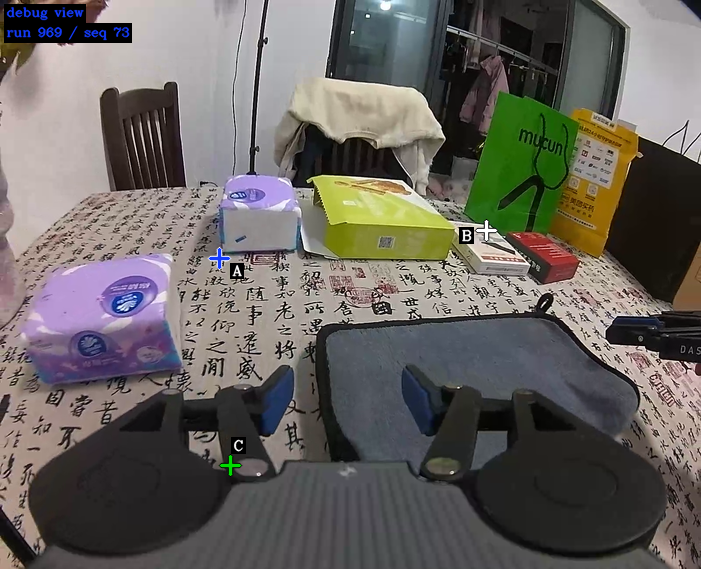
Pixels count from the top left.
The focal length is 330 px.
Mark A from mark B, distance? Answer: Approximately 42.3 centimeters.
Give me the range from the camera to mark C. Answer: Approximately 5.8 centimeters.
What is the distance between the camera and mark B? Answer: Approximately 52.0 centimeters.
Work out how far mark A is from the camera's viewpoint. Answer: Approximately 38.7 centimeters.
